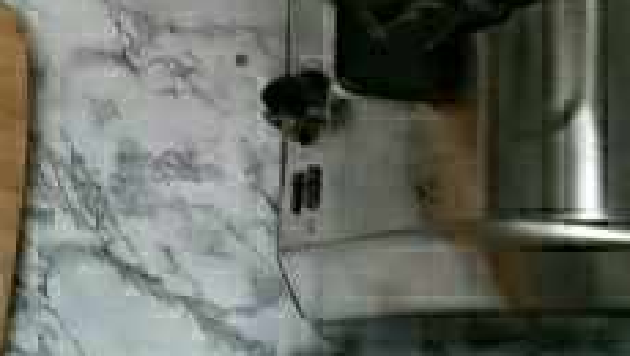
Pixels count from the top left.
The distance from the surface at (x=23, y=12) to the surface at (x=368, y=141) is sixteen centimetres.
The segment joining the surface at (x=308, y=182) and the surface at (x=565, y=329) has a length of seventeen centimetres.
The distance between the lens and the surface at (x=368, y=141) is twenty-seven centimetres.
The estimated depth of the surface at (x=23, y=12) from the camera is thirty-four centimetres.
